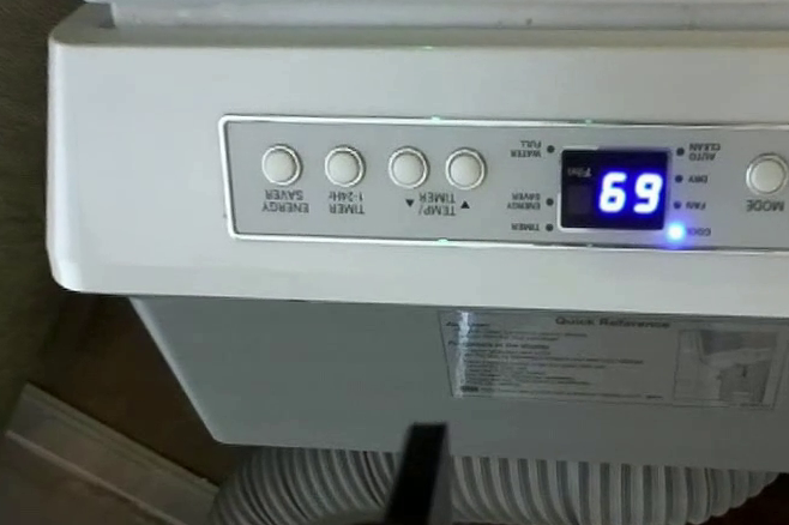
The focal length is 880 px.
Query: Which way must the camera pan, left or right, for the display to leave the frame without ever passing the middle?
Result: Left.
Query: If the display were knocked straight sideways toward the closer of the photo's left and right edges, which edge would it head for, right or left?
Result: Right.
